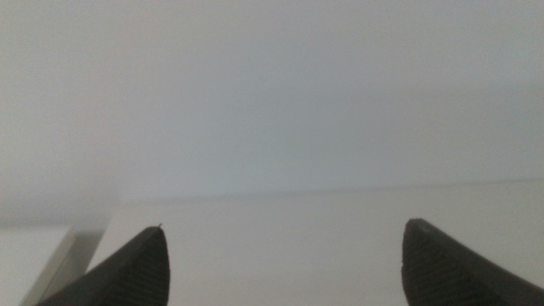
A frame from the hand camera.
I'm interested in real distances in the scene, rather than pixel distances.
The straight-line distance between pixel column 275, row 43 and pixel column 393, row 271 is 34.8 cm.
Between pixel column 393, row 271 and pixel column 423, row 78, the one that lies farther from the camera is pixel column 423, row 78.
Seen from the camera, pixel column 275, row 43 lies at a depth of 55.2 cm.
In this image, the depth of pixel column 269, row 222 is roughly 58.9 cm.
